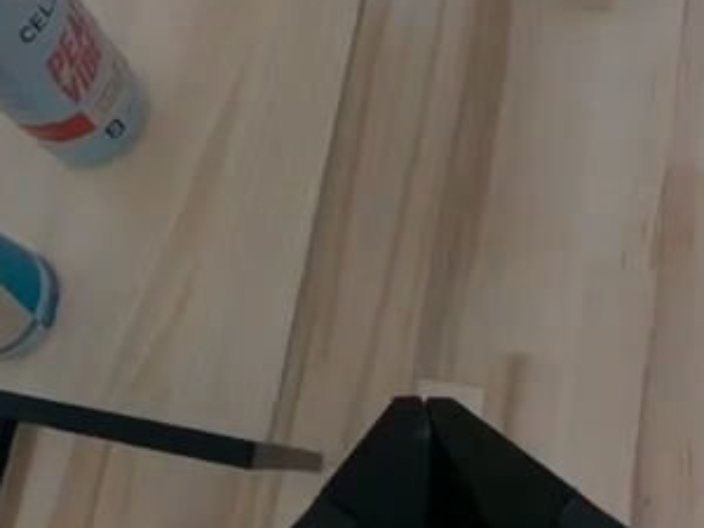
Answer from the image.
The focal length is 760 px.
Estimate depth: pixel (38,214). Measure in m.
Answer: about 0.366 m
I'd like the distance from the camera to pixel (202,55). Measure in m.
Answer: about 0.381 m
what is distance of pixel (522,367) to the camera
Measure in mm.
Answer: about 464 mm
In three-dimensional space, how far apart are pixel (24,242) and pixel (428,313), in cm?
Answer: about 23.9 cm
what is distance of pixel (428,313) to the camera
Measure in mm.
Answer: about 481 mm
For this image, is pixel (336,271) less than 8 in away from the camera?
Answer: no
